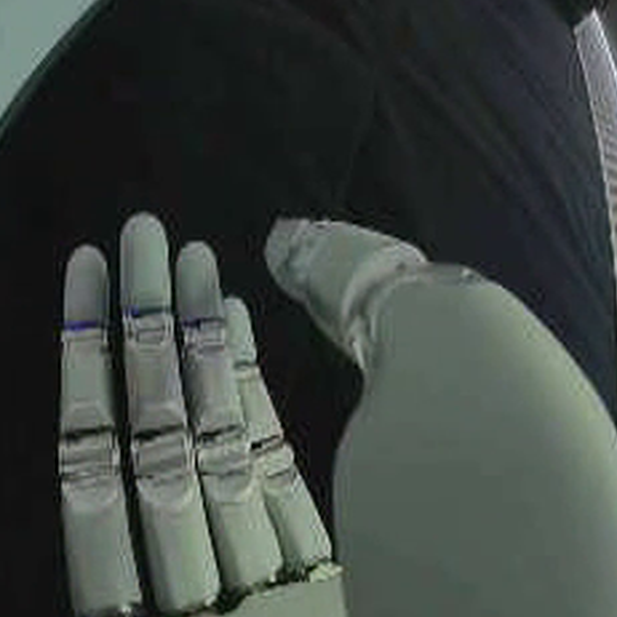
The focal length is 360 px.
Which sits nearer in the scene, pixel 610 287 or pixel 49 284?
pixel 49 284

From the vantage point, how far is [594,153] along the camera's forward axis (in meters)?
1.279

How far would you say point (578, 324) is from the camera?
101.5 centimetres

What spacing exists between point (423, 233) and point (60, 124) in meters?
0.799

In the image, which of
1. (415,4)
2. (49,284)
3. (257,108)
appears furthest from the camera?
(415,4)

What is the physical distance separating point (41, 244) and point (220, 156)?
0.379 m

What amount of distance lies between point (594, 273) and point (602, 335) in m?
0.190

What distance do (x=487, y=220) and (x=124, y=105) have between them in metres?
0.940

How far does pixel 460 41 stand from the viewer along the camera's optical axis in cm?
108.2

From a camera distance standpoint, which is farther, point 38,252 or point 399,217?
point 399,217

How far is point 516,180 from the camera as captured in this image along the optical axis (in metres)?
1.031

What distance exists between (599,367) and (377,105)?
1.039m

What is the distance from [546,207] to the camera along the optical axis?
106.4 cm

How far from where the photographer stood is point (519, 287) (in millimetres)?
943

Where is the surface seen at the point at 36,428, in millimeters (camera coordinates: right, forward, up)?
(-362, 392, -113)

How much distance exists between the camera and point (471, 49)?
109.6 centimetres

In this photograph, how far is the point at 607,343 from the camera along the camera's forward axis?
1060mm

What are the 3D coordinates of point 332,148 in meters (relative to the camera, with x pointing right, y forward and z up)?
(0.052, 0.819, 0.299)

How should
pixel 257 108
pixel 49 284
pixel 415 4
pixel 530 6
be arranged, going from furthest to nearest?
1. pixel 530 6
2. pixel 415 4
3. pixel 257 108
4. pixel 49 284

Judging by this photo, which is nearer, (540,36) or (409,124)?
(409,124)

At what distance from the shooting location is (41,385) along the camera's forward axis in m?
0.410

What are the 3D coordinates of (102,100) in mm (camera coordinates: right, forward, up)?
(-435, 667, 361)

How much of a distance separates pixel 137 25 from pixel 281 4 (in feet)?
1.213
